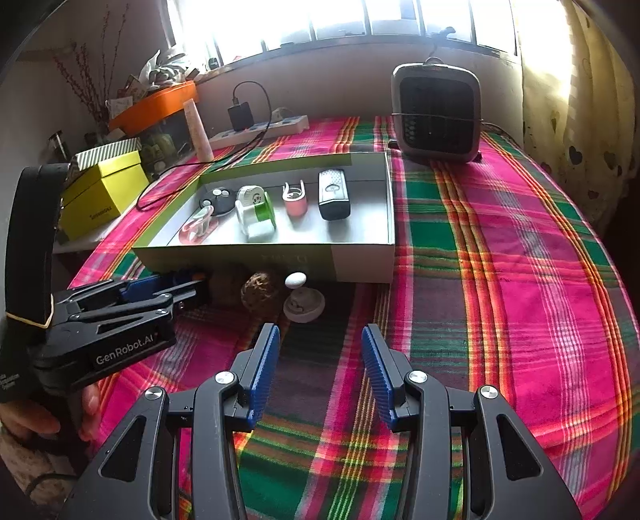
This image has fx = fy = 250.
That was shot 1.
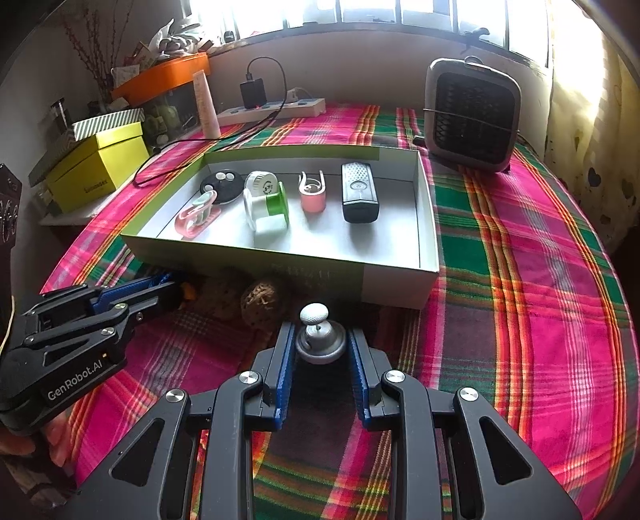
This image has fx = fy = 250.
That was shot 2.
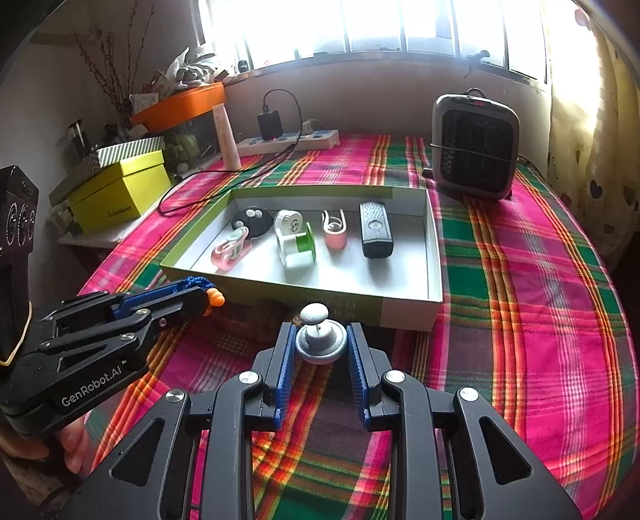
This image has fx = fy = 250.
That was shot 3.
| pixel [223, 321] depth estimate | 19.3cm |
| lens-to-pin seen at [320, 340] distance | 10.7cm |
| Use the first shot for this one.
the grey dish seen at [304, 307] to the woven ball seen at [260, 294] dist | 2.7cm |
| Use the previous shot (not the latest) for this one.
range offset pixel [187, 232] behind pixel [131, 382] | 7.2cm |
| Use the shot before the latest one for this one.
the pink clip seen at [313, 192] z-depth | 20.7cm |
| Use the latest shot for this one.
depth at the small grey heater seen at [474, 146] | 22.6cm |
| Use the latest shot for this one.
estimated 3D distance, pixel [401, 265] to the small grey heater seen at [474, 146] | 18.6cm |
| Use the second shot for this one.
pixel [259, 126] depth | 40.7cm |
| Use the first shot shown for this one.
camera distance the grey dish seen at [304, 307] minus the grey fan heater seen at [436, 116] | -8.8cm |
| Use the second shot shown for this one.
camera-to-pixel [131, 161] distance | 37.4cm |
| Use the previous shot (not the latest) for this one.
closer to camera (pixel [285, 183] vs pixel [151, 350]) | pixel [151, 350] |
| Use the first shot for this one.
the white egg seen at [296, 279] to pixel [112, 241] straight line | 38.6cm |
